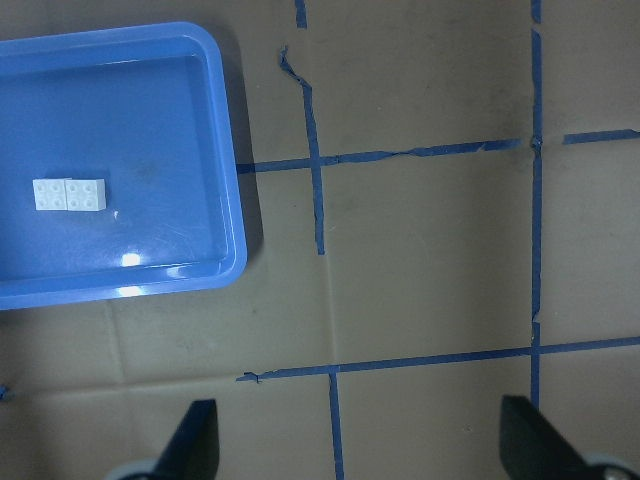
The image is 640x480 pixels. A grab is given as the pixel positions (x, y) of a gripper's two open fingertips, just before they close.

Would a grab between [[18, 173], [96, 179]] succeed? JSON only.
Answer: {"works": false, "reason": "finger_hits_object"}

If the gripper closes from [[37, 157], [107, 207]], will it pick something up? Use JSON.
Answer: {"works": false, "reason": "slips"}

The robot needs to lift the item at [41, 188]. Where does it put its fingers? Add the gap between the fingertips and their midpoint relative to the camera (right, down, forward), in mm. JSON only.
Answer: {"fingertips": [[71, 168], [76, 218]], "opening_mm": 53, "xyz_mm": [-269, -46, 492]}

